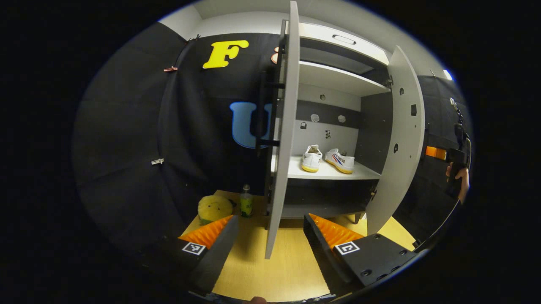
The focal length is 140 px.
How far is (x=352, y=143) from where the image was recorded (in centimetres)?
68.5

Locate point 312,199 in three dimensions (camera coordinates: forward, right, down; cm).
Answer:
(58.4, 20.0, 25.3)

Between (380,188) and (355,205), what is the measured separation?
161 mm

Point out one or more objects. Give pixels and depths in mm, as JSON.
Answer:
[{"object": "cabinet", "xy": [338, 80], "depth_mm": 478}]

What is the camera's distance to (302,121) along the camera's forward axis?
67.7 centimetres

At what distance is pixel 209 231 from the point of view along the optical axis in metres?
0.099

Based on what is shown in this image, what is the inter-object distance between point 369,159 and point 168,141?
1189 mm

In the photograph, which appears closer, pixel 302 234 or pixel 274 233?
pixel 274 233

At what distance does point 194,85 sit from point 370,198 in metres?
1.230

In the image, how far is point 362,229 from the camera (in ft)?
1.478

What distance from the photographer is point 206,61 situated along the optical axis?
2.106 feet

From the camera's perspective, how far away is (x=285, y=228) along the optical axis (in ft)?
1.700

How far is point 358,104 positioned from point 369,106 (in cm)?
8.7

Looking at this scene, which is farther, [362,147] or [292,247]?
[362,147]

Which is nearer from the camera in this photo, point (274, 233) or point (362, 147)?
point (274, 233)

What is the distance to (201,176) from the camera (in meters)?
0.817

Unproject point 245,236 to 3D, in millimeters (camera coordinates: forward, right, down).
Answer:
(448, -101, 392)

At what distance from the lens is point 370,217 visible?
41.5 cm
